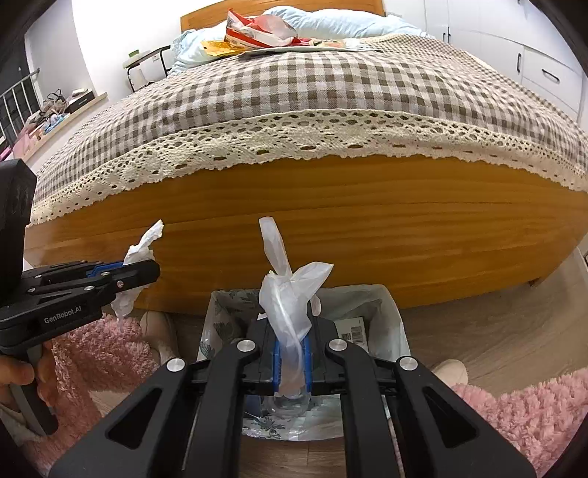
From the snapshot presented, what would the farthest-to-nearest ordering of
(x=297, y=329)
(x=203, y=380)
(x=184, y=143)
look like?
1. (x=184, y=143)
2. (x=297, y=329)
3. (x=203, y=380)

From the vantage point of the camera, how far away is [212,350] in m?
0.28

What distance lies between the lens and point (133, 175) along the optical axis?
15.7 cm

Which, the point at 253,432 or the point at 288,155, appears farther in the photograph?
the point at 253,432

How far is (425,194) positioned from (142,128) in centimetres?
24.9

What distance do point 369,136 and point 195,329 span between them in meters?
0.54

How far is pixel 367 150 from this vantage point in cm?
14.1

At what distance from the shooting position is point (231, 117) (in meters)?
0.14

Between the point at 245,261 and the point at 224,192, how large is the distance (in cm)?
10.0

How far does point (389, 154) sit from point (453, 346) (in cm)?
46.5

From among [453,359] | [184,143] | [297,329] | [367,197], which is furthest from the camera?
[453,359]

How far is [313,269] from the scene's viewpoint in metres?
0.11

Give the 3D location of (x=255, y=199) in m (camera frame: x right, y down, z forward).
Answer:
(-0.032, -0.033, 0.186)

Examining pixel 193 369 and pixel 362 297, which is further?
pixel 362 297

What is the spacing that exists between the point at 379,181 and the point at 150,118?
0.642 feet

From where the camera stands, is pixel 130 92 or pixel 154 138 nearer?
pixel 154 138

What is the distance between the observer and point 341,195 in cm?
18.0

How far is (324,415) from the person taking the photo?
240 mm

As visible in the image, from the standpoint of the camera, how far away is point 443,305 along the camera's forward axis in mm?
424

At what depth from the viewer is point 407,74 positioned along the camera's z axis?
12.0 centimetres

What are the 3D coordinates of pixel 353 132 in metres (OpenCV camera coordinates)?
(0.040, -0.071, 0.136)

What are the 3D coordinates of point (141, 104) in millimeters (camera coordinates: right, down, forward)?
(-143, -127, 149)

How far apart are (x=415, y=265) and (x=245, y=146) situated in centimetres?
24.1
